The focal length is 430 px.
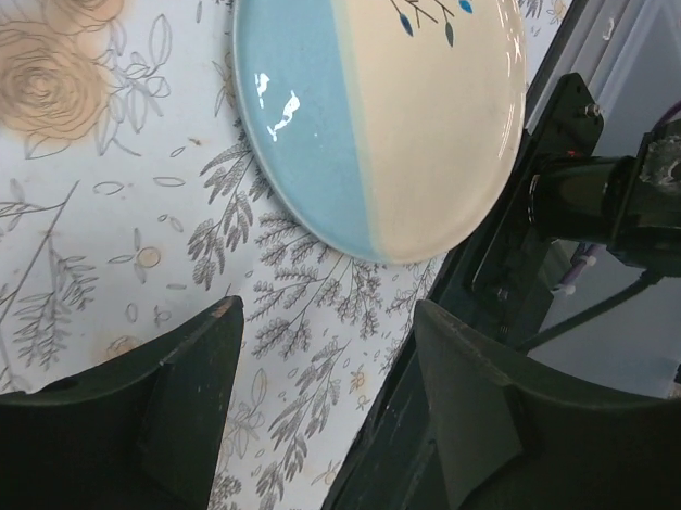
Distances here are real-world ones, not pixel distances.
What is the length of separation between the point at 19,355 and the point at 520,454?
7.26 inches

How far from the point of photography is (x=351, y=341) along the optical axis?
0.851 feet

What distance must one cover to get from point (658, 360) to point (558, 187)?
0.41m

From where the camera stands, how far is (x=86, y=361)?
0.586 ft

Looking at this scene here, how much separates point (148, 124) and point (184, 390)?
13.0 centimetres

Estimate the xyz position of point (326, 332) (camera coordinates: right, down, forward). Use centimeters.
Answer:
(-0.8, 4.5, 24.8)

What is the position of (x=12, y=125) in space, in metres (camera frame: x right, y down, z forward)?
(-0.121, -0.048, 0.153)

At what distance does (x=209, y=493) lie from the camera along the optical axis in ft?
0.37

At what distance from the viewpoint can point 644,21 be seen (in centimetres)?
40.0

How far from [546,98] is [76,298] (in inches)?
13.67

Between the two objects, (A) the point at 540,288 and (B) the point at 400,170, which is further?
(A) the point at 540,288

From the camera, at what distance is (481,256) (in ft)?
1.02

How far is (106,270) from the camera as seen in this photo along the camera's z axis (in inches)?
7.01

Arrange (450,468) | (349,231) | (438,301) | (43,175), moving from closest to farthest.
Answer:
(450,468), (43,175), (349,231), (438,301)

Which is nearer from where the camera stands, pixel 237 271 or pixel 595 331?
pixel 237 271

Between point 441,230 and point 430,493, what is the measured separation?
0.677 ft

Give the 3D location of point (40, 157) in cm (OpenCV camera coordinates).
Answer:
(-11.5, -3.7, 15.9)

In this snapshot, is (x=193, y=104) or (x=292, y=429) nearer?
(x=193, y=104)

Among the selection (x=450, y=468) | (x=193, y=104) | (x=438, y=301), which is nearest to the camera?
(x=450, y=468)

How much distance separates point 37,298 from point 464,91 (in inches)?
9.95

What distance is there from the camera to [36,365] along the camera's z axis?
0.552 feet

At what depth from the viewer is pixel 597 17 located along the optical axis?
358mm

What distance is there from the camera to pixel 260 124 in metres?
0.19
